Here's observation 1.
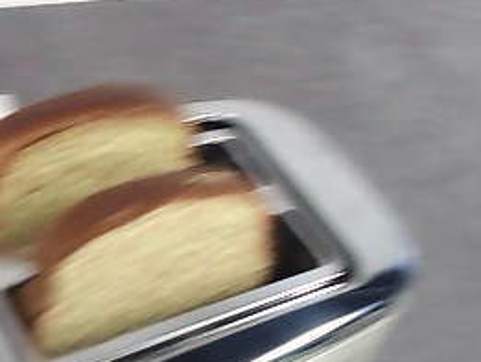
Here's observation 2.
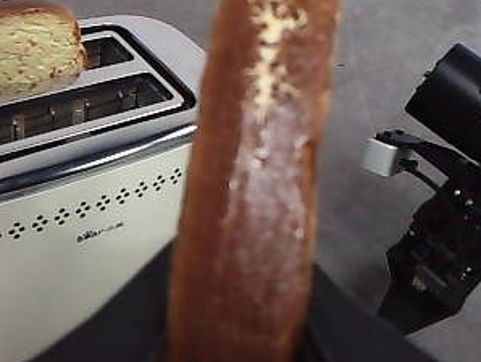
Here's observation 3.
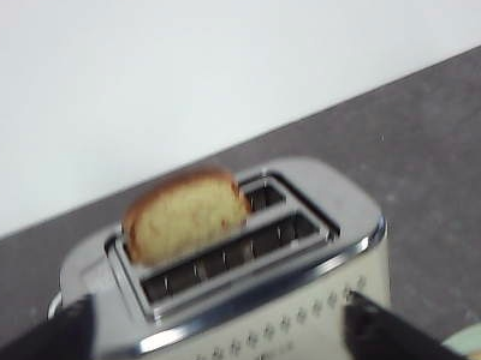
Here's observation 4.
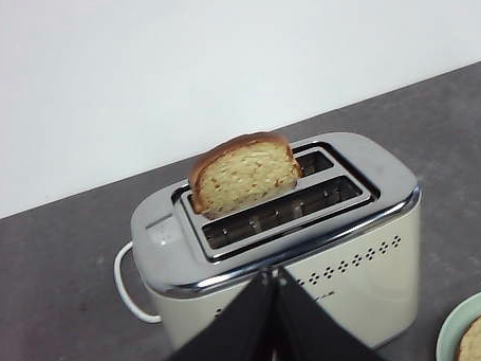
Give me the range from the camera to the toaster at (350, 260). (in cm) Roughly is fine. approximately 39 centimeters
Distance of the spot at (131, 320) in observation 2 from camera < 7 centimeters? no
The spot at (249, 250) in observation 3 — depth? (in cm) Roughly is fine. approximately 44 centimeters
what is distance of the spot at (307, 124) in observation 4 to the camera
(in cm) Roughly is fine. approximately 91 centimeters
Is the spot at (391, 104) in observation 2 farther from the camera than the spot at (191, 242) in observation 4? yes
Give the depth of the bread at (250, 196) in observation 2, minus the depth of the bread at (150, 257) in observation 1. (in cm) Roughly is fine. -23 centimeters
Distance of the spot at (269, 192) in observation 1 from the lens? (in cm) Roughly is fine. approximately 40 centimeters
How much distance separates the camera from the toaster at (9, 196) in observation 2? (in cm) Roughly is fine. approximately 40 centimeters
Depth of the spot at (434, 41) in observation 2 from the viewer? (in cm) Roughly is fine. approximately 99 centimeters
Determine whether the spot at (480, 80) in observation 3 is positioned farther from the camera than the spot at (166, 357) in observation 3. yes
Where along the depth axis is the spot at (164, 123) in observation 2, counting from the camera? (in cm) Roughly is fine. approximately 46 centimeters
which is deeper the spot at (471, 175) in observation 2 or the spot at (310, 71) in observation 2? the spot at (471, 175) in observation 2
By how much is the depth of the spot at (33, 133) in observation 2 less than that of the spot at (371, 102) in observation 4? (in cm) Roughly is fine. 47 centimeters
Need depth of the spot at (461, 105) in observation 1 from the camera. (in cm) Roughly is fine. approximately 88 centimeters
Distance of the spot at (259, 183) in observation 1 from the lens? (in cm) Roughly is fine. approximately 41 centimeters
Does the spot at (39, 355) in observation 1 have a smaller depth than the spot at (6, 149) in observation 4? yes
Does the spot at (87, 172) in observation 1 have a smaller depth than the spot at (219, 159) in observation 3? yes
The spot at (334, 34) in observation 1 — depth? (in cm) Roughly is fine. approximately 92 centimeters
